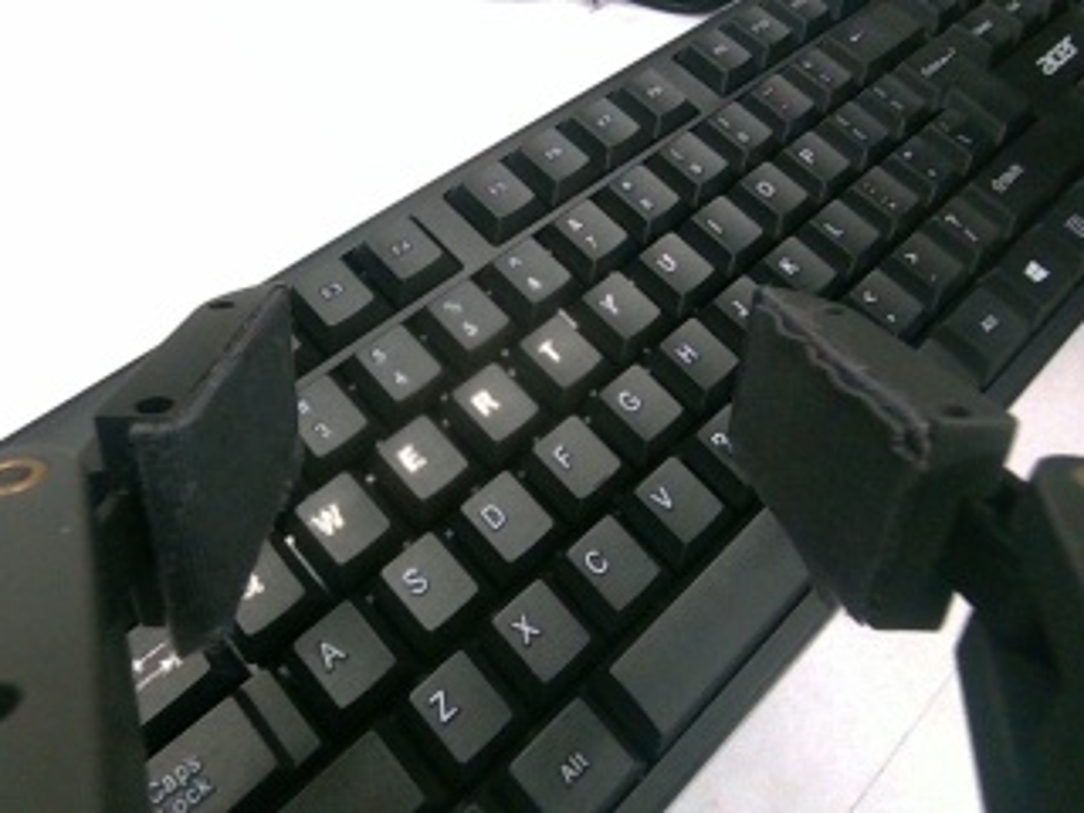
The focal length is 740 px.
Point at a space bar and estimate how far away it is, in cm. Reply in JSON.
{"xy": [675, 669], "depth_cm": 12.9}
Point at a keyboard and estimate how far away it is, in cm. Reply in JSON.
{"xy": [530, 611], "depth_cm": 13.0}
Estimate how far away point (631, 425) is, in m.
0.15
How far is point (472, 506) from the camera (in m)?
0.14
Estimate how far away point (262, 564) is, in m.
0.13
